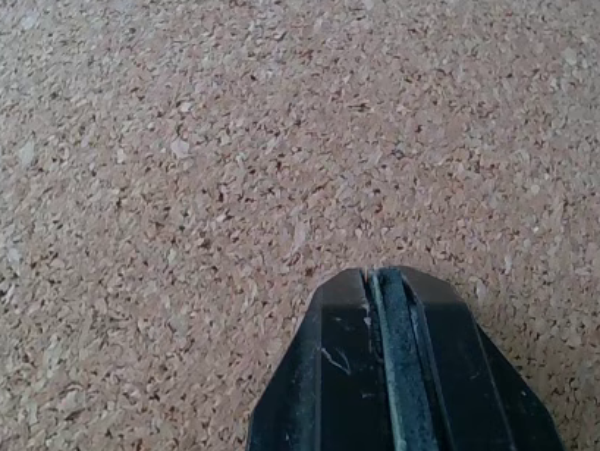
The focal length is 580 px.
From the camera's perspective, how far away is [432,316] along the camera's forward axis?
7.8cm

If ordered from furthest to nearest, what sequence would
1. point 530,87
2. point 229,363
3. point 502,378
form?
1. point 530,87
2. point 229,363
3. point 502,378

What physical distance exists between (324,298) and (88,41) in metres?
0.09

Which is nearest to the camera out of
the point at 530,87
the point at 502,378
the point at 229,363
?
the point at 502,378

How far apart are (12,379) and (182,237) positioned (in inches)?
1.56

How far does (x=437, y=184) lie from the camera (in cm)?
11.6

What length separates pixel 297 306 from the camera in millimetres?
107

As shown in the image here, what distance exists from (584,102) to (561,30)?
0.068 ft

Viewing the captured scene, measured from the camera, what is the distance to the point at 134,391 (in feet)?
0.34

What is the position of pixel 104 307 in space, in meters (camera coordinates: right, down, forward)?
(-0.036, 0.016, 0.109)

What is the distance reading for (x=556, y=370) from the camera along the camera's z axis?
0.10 m

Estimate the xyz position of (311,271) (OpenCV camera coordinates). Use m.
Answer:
(0.002, 0.009, 0.110)

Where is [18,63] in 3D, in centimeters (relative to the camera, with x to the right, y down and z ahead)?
(-6.6, -3.8, 13.8)

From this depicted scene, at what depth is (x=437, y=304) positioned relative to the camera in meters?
0.08

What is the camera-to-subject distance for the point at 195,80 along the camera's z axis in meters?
0.13

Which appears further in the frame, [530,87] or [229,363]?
[530,87]

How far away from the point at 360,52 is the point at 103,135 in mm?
60

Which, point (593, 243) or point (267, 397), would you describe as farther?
point (593, 243)

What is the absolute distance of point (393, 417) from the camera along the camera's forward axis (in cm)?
6.2

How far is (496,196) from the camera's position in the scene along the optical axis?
114 millimetres

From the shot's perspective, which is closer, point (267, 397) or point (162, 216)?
point (267, 397)

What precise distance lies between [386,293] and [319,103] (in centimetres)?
5.4
